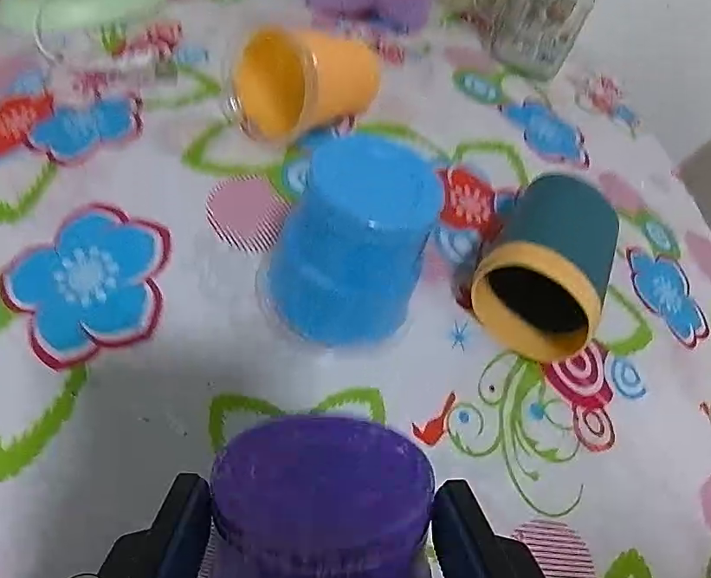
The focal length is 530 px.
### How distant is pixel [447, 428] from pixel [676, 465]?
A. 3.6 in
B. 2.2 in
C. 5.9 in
C.

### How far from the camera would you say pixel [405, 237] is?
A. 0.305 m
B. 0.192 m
B.

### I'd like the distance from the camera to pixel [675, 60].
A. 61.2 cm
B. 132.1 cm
A.

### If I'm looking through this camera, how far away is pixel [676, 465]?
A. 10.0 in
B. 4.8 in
A.

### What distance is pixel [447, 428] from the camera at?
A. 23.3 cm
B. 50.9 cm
A.

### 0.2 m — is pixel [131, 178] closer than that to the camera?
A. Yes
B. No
B.

